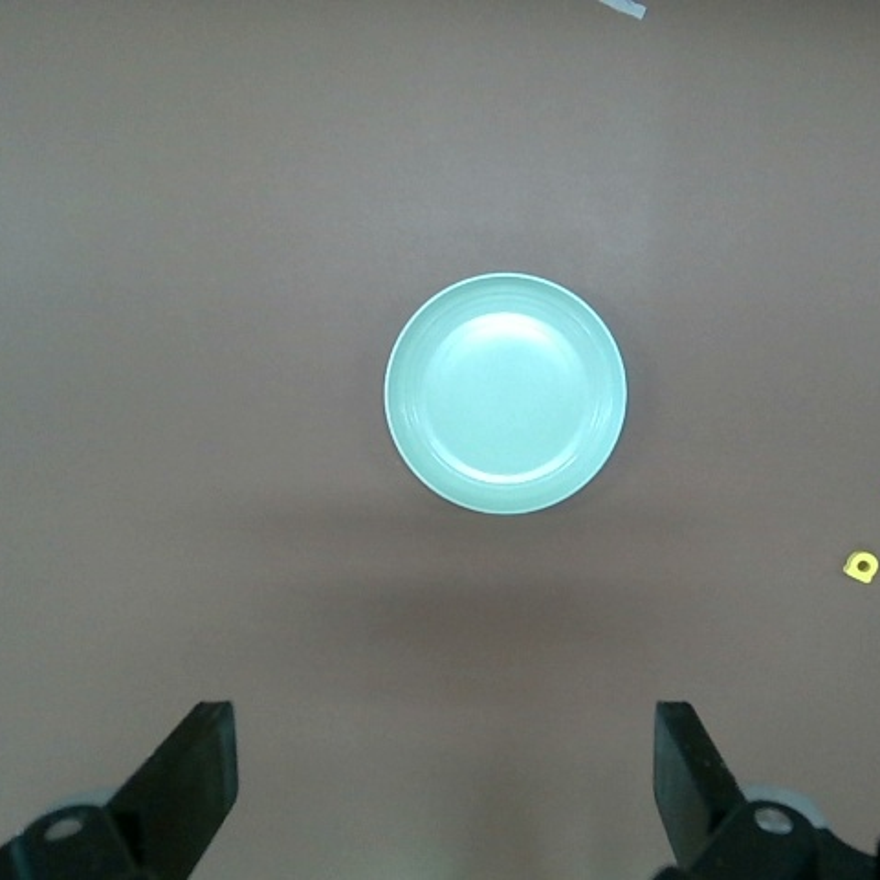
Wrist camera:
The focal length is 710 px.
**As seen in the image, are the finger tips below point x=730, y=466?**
yes

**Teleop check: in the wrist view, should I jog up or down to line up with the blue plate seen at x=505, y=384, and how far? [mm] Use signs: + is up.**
+77

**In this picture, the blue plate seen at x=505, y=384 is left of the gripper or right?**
right

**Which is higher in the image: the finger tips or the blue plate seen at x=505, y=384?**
the blue plate seen at x=505, y=384

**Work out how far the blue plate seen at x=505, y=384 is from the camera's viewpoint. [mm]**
598

